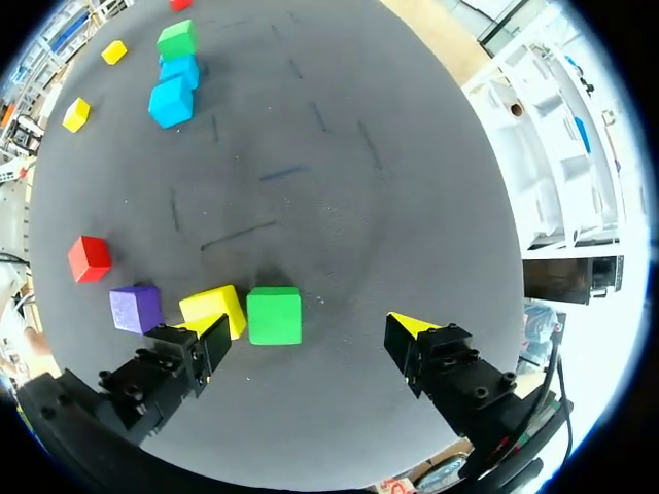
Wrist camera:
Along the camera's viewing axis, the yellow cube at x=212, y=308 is 11.0 centimeters out.
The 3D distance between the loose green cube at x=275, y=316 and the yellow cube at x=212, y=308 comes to 3.7 centimeters.
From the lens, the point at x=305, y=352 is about 14.5 centimeters away.
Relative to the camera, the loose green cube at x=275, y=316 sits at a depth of 11.4 centimeters.
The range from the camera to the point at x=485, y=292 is 16.9 centimeters.
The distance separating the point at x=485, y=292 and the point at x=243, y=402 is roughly 25.0 centimeters.
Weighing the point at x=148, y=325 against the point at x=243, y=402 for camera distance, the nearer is the point at x=148, y=325.
